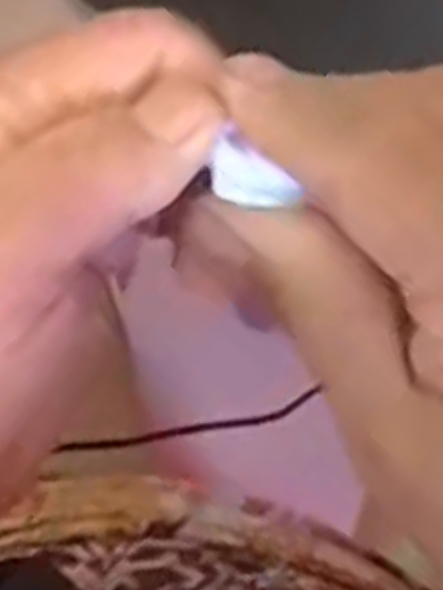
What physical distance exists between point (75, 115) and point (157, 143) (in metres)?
0.016

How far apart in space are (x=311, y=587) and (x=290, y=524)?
69 millimetres

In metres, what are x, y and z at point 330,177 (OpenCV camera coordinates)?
(0.019, -0.020, 0.198)

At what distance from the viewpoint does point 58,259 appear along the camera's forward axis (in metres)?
0.203

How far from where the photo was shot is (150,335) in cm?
70.9

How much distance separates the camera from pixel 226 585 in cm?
34.6

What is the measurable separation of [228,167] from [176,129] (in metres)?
0.012

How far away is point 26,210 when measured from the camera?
7.78 inches

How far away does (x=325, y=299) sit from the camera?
0.209m

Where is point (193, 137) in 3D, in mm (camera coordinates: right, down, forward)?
(-5, -29, 214)

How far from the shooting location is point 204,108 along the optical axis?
21.6cm

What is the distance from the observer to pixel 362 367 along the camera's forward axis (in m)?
0.205

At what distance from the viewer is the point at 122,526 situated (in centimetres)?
38.2

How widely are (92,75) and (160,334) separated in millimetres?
486

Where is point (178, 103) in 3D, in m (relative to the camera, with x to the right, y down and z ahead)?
(-0.008, -0.036, 0.216)

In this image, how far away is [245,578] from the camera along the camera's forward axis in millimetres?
352
